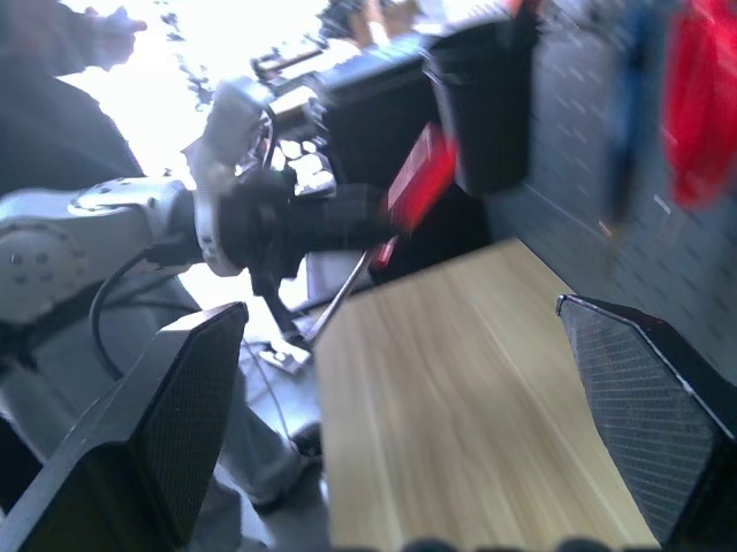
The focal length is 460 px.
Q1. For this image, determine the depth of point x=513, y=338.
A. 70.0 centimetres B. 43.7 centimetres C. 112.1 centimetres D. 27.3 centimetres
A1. B.

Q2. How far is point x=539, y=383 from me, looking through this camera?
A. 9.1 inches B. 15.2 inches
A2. B.

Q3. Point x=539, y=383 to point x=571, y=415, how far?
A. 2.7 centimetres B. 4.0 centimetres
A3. B.

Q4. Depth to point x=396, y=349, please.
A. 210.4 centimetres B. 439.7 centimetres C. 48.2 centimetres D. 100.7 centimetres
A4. C.

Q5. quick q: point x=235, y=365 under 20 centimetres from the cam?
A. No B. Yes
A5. B.

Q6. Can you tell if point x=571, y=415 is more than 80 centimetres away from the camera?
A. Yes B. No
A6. B.

